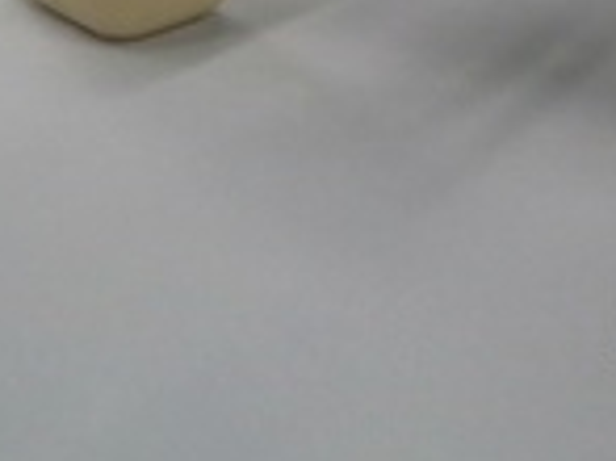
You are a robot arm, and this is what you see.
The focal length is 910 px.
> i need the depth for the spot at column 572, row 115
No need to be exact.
I'd estimate 41 centimetres.
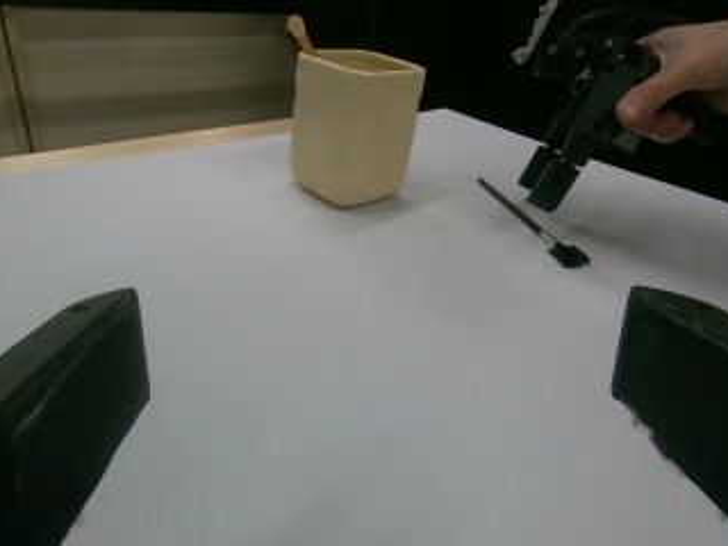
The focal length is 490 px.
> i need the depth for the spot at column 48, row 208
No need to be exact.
I'd estimate 34 centimetres.
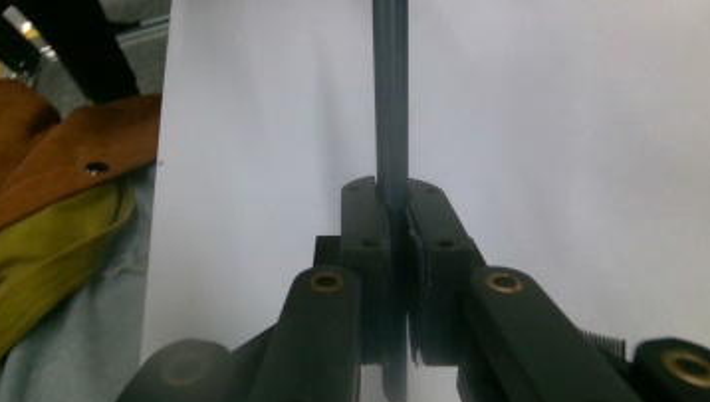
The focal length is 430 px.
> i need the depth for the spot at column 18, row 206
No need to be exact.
I'd estimate 25 centimetres.
